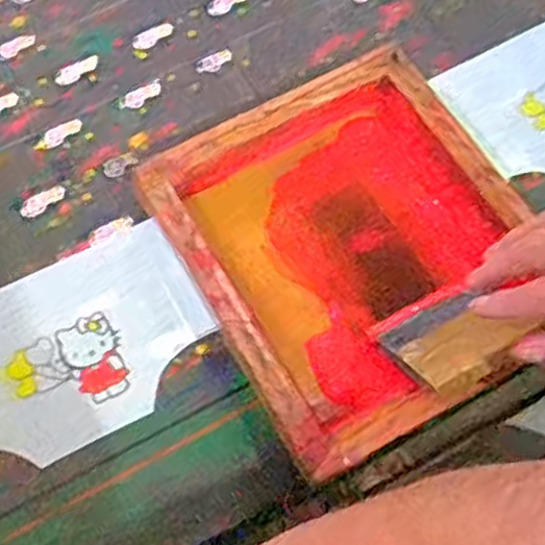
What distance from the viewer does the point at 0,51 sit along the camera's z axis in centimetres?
63.3

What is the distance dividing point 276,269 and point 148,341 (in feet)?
0.373

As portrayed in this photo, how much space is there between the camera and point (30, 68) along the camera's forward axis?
2.061ft

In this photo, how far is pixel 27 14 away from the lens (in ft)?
2.123

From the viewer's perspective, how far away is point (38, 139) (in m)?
0.605

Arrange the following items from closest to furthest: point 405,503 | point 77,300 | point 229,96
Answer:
point 405,503 < point 77,300 < point 229,96

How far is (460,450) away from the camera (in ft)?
1.721

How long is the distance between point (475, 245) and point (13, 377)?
0.360m

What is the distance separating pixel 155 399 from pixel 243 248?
0.134m

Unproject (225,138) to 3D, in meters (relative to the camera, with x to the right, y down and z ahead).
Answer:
(-0.037, -0.105, 0.581)

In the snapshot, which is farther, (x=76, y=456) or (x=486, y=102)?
(x=486, y=102)

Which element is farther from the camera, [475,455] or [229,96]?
[229,96]

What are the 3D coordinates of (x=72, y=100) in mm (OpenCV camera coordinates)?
(-172, -148, 620)

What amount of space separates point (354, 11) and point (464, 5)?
10.3 centimetres

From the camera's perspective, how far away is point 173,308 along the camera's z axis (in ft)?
1.873

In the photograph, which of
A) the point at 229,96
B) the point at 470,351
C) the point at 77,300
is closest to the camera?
the point at 470,351

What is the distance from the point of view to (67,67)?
62.9 cm

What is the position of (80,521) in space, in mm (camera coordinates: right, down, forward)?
(-136, 173, 534)

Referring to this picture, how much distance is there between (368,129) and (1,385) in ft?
1.142

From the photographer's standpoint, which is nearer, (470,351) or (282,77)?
(470,351)

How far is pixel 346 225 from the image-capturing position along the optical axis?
0.613m

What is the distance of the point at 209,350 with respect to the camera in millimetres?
563

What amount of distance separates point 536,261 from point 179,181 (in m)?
0.251
